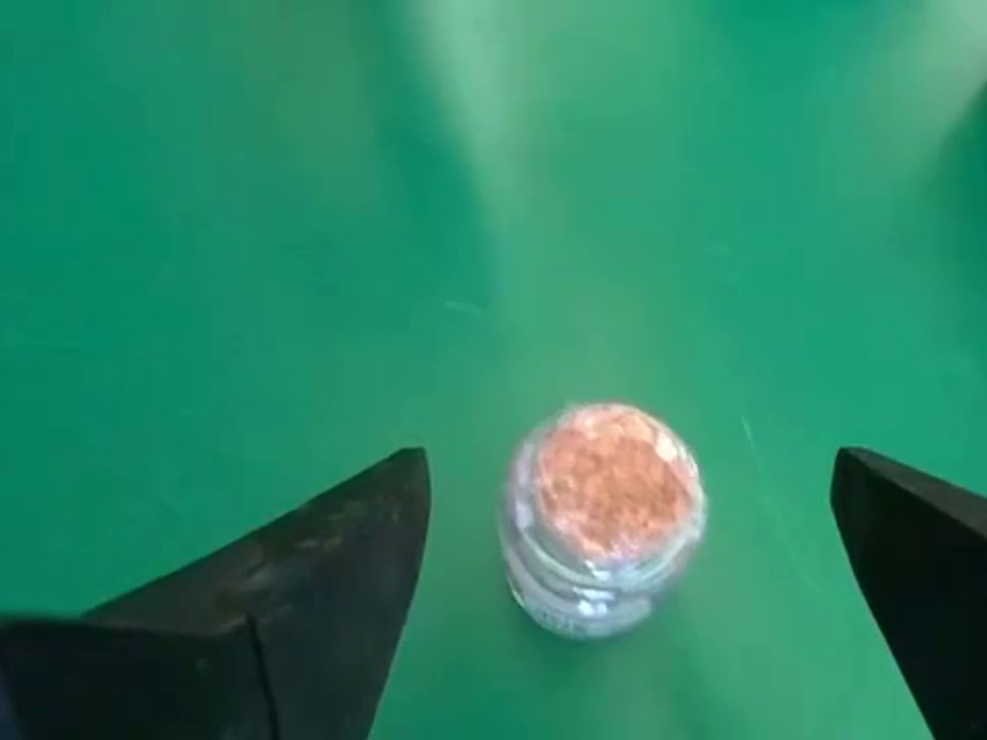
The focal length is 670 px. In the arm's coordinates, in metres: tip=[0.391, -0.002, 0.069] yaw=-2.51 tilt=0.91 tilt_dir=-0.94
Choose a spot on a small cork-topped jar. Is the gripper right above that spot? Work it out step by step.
Small cork-topped jar: pixel (603, 510)
Spot straight below the gripper: (627, 523)
Error right in the picture ≈ -0.005 m
Error up in the picture ≈ 0.002 m
Picture right, in the arm's axes = (cos(yaw), sin(yaw)) = (cos(-2.51), sin(-2.51)) = (-0.807, -0.590)
Picture up, in the arm's axes = (-sin(yaw), cos(yaw)) = (0.590, -0.807)
Move = error right · picture right + error up · picture up = -0.005 · (-0.807, -0.590) + 0.002 · (0.590, -0.807) = (0.005, 0.001) m
Target = tip + move = (0.391, -0.002) + (0.005, 0.001) = (0.396, -0.001) m
Distance to move = √(0.005² + 0.001²) = 0.005 m
Lined up (within 0.02 m)? 0.005 < 0.02, so yes
